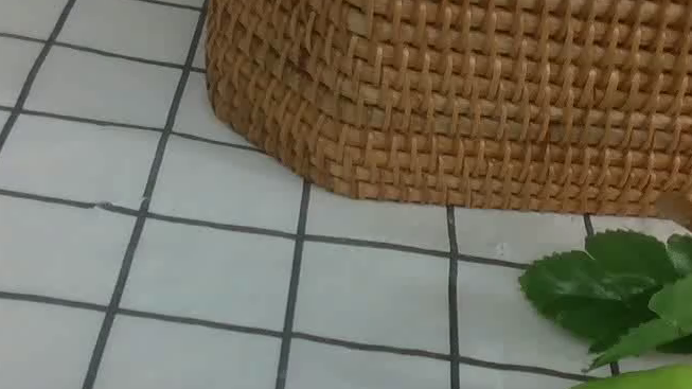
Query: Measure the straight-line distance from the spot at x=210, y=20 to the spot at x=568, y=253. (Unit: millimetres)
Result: 137
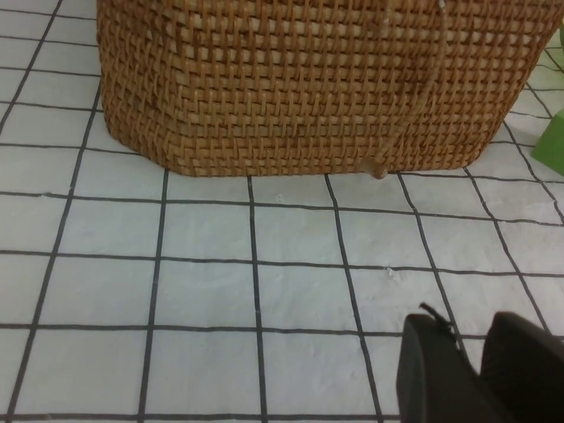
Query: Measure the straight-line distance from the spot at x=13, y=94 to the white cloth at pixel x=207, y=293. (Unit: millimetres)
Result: 191
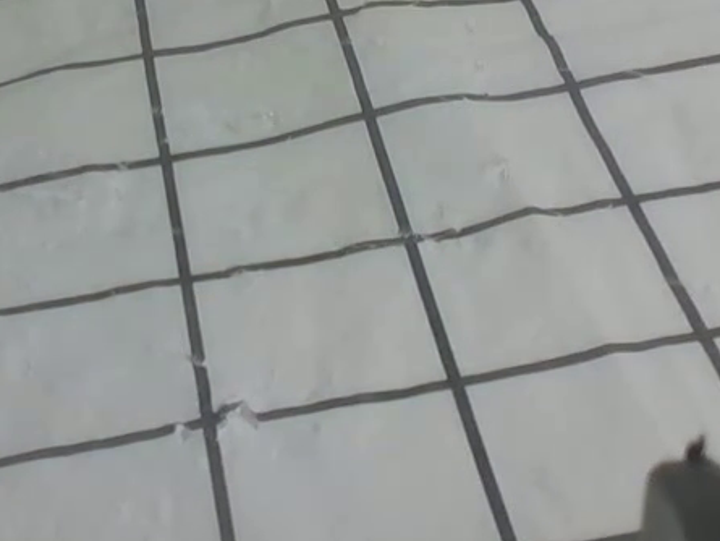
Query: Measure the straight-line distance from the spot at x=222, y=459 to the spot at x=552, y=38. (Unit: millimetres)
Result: 146
